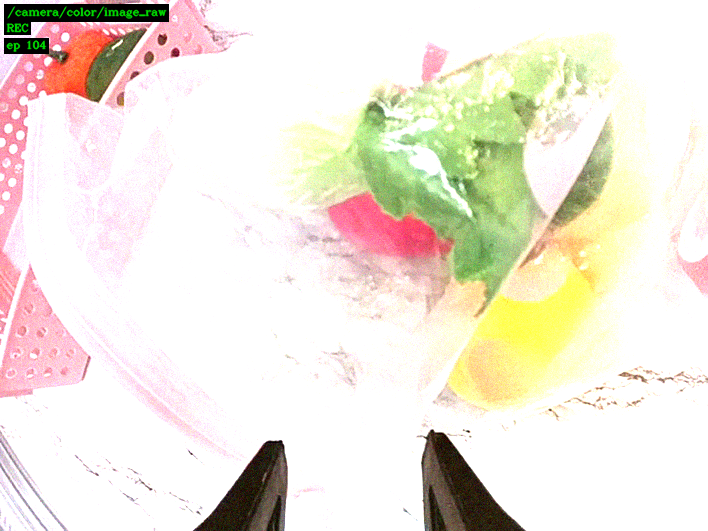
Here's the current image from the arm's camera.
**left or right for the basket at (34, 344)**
Left.

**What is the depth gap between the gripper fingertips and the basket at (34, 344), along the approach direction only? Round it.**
7 centimeters.

